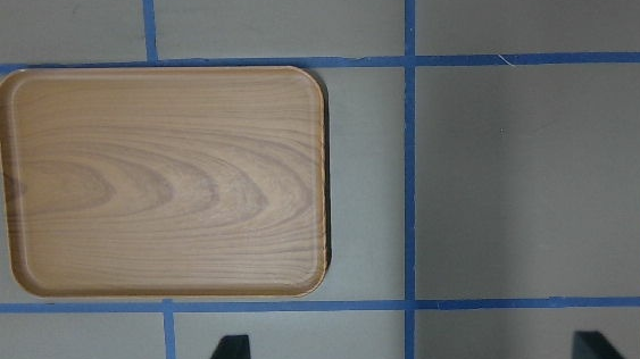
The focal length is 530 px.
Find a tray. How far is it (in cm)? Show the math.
Pixel: (157, 181)
Edge pixels: (163, 68), (163, 295)
Apparent size = 295 - 68 = 227 px
Real size ≈ 22.4 cm
Depth = focal length × real size / apparent size = 530 × 22.4 / 227 = 52.3 cm
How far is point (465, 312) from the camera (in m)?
0.528
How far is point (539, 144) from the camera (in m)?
0.506
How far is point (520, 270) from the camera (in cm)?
52.2
